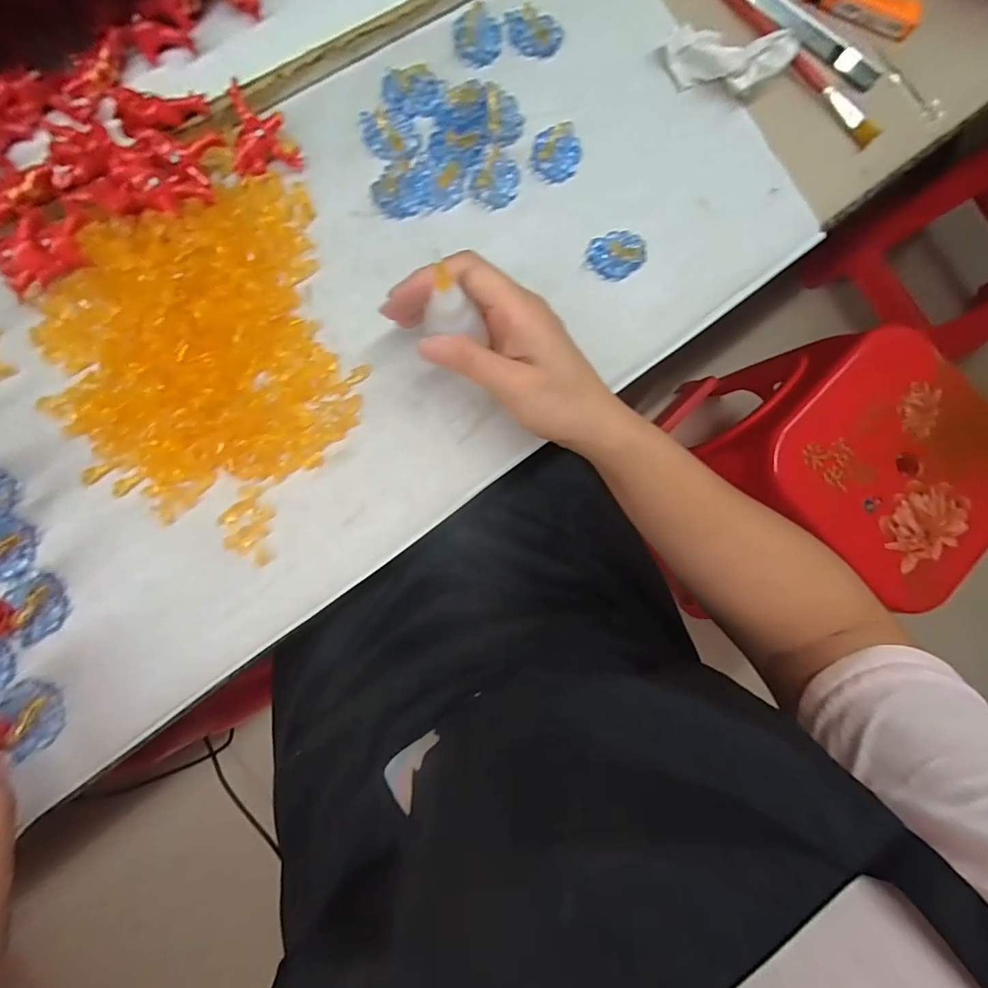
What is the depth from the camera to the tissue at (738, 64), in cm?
31.1
